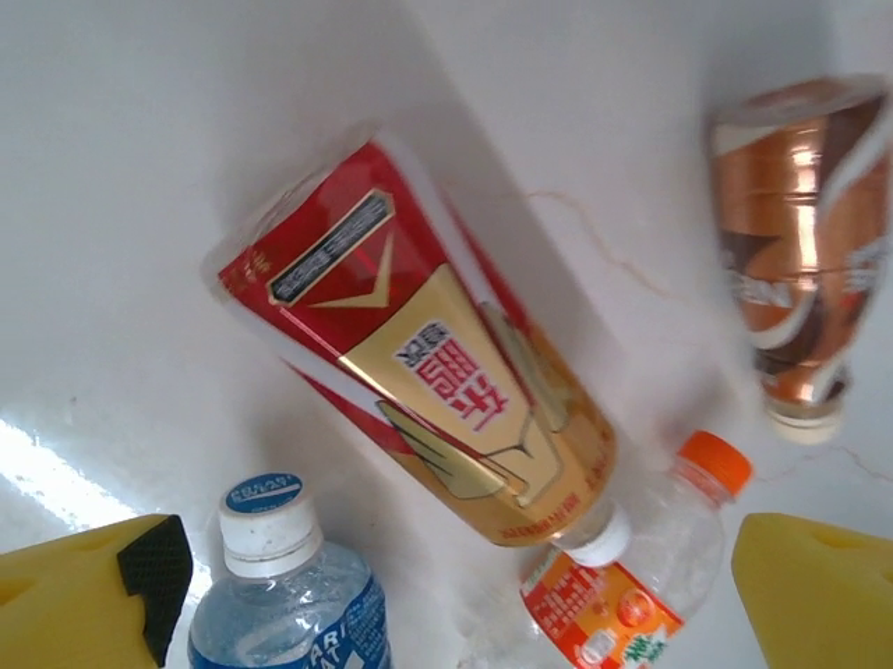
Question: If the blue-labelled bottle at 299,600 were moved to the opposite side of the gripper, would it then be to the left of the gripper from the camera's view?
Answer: no

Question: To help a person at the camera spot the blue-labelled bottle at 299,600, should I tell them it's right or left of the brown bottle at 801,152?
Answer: left

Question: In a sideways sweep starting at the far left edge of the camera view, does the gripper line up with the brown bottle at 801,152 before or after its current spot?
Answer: after

